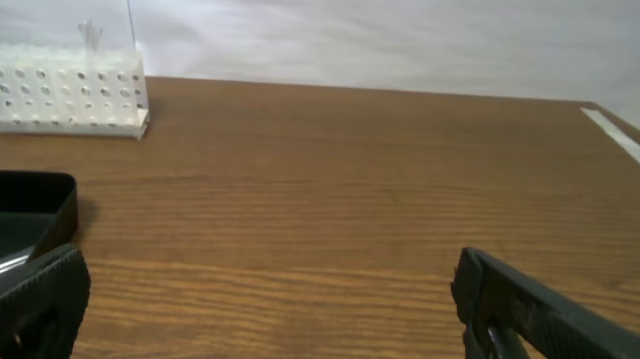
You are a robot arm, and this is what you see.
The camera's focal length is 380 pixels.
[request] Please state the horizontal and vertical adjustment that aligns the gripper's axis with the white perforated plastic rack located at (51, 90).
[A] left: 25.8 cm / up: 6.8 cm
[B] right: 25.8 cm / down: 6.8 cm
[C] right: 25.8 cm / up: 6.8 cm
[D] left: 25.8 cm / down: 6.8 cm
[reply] D
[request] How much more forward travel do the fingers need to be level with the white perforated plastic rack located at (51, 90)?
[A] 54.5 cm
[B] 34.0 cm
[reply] B
